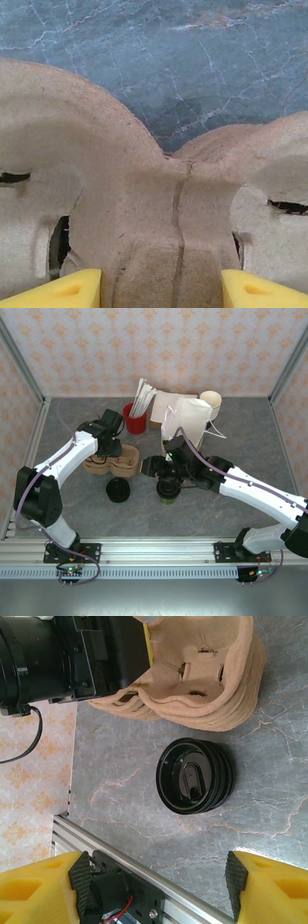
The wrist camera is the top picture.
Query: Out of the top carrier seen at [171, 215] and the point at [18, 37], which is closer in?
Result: The top carrier seen at [171, 215]
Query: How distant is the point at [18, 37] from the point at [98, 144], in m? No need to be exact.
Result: 0.14 metres
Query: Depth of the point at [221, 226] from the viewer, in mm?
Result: 96 millimetres
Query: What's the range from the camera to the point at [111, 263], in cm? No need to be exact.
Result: 9 centimetres
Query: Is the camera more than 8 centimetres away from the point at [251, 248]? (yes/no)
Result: Yes
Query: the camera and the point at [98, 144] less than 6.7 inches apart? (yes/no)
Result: Yes
